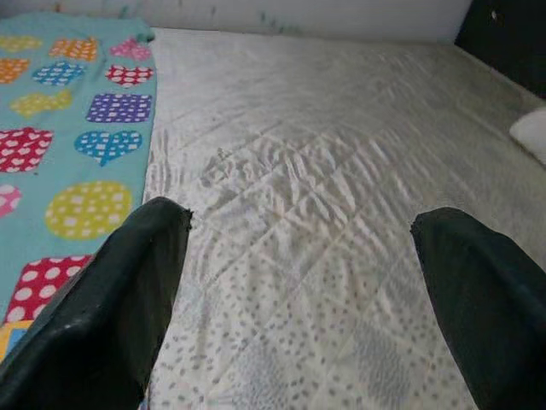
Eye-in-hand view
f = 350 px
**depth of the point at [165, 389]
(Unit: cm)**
~38.5 cm

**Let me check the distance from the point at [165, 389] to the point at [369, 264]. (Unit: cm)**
~33.4 cm

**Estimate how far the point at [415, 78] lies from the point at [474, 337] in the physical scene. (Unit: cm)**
~126.4 cm

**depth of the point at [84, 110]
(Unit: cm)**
~78.3 cm

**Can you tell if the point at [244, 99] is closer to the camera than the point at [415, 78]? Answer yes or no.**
yes

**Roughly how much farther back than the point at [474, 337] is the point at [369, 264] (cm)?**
~47.2 cm

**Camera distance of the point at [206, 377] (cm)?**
~39.9 cm

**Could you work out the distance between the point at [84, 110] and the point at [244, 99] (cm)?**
~38.1 cm

